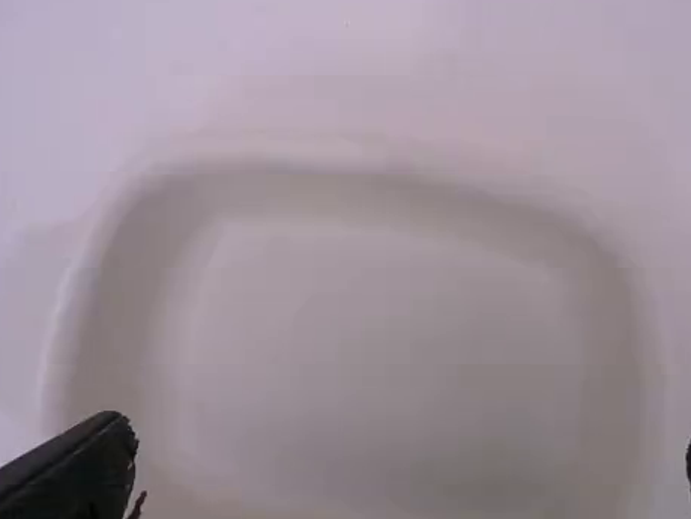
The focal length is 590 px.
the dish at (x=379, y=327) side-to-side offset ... 1.3 cm to the left
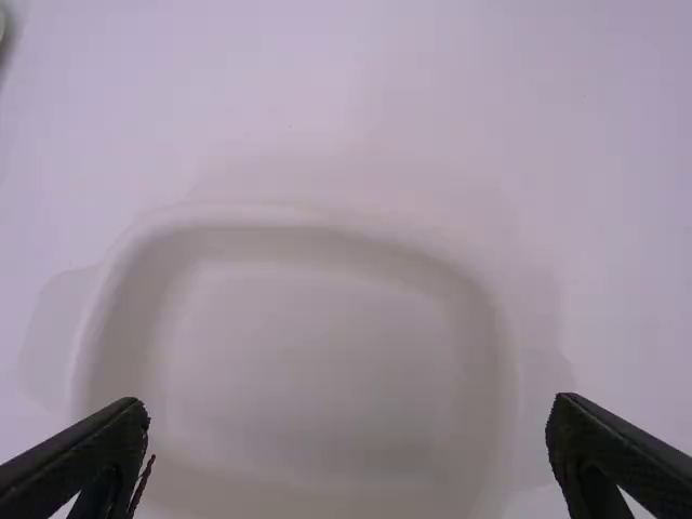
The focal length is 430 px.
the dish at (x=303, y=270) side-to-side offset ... 2.5 cm to the left
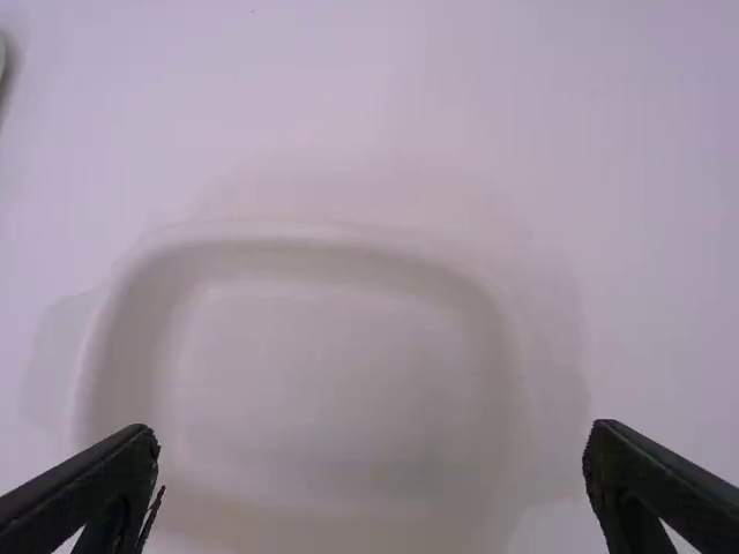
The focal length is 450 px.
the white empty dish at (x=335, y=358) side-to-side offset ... 1.9 cm to the left
